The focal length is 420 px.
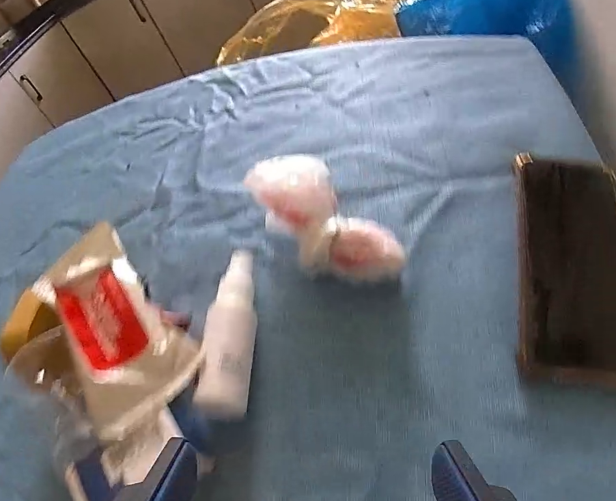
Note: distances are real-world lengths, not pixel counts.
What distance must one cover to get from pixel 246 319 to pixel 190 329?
5.1cm

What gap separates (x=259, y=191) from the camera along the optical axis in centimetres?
24.6

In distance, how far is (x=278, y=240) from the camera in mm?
279

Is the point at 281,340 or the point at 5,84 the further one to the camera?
the point at 5,84

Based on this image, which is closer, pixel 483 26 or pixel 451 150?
pixel 451 150

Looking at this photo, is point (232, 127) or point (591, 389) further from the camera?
point (232, 127)

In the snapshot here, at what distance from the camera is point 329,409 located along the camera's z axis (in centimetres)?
20.5

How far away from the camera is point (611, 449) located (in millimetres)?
152

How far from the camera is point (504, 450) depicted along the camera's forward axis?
169mm

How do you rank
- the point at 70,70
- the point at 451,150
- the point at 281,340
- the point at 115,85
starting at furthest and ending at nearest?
the point at 115,85 > the point at 70,70 > the point at 451,150 > the point at 281,340

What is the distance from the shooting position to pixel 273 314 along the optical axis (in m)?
0.25

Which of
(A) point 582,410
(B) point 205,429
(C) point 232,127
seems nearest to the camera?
(A) point 582,410

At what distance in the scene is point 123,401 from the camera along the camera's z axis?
0.19 meters

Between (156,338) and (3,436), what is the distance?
193 mm

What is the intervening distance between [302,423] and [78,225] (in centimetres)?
29.5

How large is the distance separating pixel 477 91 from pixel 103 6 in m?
1.50

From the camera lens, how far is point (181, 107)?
16.97 inches

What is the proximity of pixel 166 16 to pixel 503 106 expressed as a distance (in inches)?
55.33

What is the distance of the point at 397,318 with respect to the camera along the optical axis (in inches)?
8.87

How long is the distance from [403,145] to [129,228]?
0.753 ft

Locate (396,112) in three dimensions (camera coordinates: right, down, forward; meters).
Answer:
(0.071, -0.117, 0.332)

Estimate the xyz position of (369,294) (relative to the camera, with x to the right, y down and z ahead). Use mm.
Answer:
(35, 25, 238)

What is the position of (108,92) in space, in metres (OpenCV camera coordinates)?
(-0.841, -0.716, 1.579)
